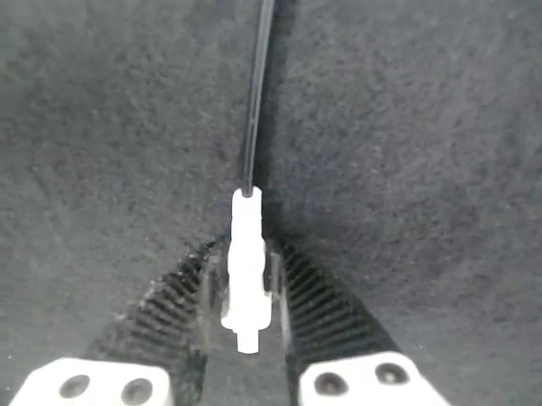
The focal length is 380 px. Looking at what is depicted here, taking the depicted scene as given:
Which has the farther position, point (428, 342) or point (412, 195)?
point (428, 342)

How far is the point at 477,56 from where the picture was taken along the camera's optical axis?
8.2cm

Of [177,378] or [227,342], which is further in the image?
[227,342]

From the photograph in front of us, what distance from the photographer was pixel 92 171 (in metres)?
0.111

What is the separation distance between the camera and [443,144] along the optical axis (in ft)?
0.311

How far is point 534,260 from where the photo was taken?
11.3 centimetres

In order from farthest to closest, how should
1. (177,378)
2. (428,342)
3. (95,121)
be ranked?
(428,342), (95,121), (177,378)

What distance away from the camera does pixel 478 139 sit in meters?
0.093

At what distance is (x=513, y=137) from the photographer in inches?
3.62

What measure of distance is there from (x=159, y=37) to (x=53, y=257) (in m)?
0.089

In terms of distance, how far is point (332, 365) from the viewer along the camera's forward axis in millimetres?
78

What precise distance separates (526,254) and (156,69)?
11.4 centimetres

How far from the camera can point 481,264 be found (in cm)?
11.6

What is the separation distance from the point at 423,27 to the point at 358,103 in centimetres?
2.0

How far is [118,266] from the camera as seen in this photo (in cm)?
13.4

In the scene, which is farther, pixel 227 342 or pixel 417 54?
pixel 227 342

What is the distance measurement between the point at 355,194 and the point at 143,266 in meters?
0.075

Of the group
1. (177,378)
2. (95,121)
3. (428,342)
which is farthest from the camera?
(428,342)

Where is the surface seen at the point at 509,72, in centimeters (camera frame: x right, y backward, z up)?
(5.3, -8.3, 2.7)

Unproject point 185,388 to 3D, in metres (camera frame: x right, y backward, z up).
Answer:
(-0.017, -0.084, -0.042)

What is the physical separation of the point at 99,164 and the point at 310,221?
62mm

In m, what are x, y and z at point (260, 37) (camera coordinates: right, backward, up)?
(-0.001, -0.084, 0.035)

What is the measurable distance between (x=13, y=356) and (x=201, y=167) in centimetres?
14.7
